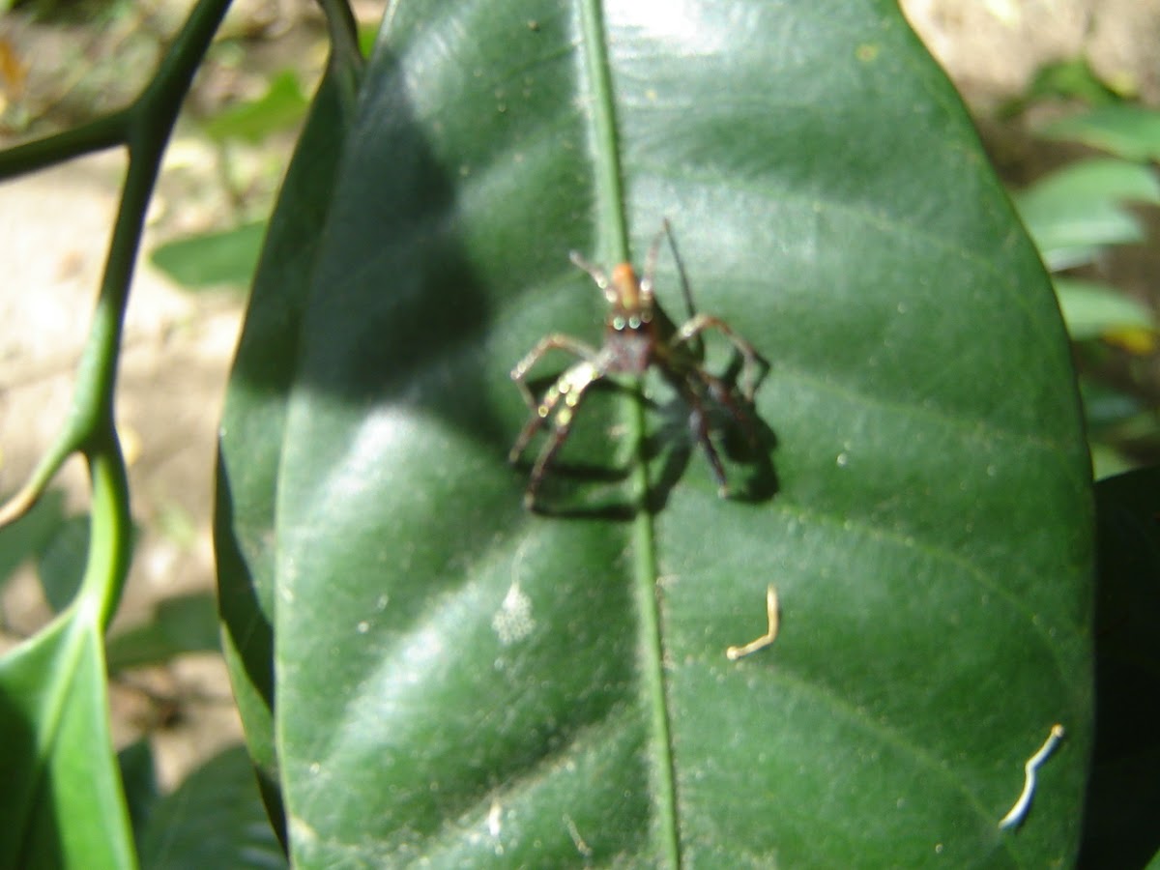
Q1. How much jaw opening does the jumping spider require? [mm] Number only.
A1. 16

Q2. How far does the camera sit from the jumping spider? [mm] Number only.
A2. 103

